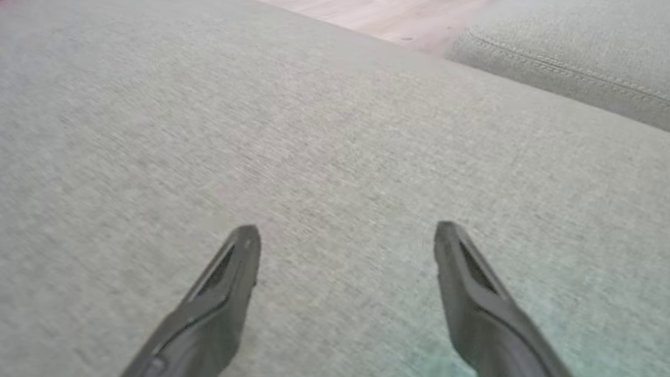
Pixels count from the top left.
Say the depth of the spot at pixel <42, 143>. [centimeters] 16.3
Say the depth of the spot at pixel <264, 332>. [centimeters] 10.6
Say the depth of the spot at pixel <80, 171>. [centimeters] 15.1
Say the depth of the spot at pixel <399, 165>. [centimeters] 16.4
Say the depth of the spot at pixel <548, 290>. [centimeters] 12.0
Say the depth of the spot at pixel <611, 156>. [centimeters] 18.9
